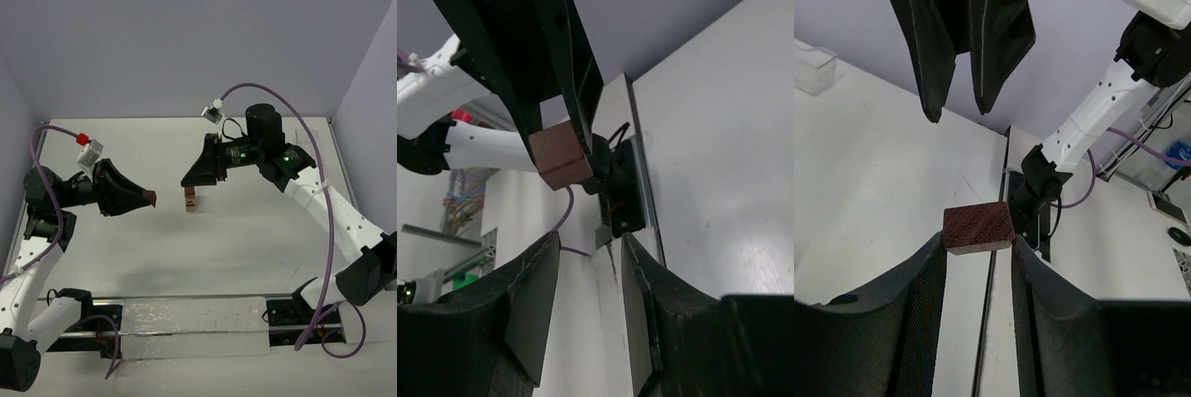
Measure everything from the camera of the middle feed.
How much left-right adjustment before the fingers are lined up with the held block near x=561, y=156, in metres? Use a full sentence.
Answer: The lateral shift required before the jaws line up with the held block near x=561, y=156 is 0.020 m left.
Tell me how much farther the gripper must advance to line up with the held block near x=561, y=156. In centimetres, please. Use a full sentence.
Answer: In the pointing direction, the distance still to close between the jaws and the held block near x=561, y=156 is 6.6 cm.
